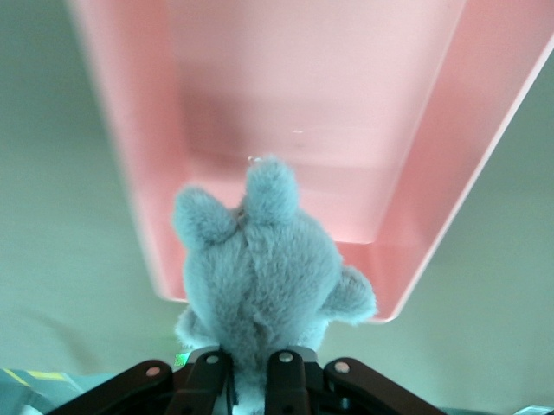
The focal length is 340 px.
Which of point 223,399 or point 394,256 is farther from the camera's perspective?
point 394,256

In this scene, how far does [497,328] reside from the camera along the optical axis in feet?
1.701

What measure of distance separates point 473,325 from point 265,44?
0.510m

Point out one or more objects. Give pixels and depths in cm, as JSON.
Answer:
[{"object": "pink bin", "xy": [346, 130], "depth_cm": 31.3}]

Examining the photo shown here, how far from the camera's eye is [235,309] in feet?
0.386

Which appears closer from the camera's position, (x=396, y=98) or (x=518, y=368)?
(x=396, y=98)

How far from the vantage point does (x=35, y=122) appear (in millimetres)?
333

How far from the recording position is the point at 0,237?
1.514ft

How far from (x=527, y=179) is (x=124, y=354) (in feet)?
2.481

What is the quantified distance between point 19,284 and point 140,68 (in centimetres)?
50.1

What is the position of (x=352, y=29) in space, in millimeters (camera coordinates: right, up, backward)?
(57, 138, -256)

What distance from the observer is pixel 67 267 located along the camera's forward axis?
499 millimetres

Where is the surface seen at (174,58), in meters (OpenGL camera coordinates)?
(-0.088, 0.127, -0.281)

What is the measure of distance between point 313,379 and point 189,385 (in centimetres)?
4.1

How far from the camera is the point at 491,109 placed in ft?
0.676

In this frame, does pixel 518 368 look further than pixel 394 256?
Yes

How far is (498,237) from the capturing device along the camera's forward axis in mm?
389

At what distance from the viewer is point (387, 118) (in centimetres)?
30.3
